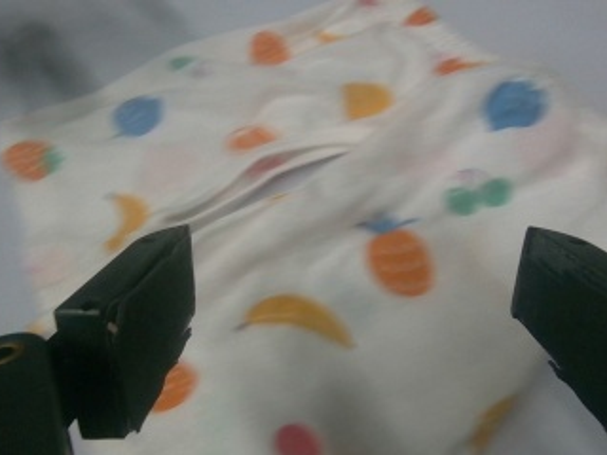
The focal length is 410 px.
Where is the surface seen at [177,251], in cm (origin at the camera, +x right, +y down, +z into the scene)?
(-2.6, 0.5, 8.7)

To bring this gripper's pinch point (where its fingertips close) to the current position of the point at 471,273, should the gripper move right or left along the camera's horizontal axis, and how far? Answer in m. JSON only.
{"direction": "right", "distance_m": 0.059}

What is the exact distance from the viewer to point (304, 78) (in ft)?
0.785

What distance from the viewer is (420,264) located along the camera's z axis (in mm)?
175

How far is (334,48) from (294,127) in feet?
0.218

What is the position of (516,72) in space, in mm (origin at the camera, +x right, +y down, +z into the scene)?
(103, -75, 195)

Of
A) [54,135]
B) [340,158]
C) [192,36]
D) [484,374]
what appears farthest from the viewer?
[192,36]

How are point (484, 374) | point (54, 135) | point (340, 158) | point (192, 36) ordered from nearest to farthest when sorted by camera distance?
point (484, 374)
point (340, 158)
point (54, 135)
point (192, 36)

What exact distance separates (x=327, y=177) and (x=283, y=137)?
0.124 feet

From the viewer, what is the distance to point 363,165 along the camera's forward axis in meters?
0.209

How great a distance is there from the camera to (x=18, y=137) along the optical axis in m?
0.247

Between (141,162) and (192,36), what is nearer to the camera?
(141,162)

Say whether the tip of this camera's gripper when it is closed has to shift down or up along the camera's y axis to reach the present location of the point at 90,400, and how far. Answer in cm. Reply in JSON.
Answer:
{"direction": "down", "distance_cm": 2.2}

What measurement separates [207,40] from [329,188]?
0.146 metres

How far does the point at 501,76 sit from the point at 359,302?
13.0cm

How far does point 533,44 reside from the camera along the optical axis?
9.87 inches

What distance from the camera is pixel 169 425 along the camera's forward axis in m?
0.150

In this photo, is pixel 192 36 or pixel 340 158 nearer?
pixel 340 158

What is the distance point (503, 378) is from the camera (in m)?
0.147

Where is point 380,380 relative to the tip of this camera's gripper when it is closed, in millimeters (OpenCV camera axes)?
(17, 50, 39)

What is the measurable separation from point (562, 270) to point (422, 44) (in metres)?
0.204

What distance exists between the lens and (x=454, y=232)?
7.18 inches

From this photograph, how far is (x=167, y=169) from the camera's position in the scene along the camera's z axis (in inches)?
8.67

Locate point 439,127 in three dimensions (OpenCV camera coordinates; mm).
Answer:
(67, -49, 202)

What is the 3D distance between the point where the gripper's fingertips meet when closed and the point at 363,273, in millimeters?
66

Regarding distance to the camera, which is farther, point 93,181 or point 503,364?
point 93,181

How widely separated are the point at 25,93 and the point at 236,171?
16.8cm
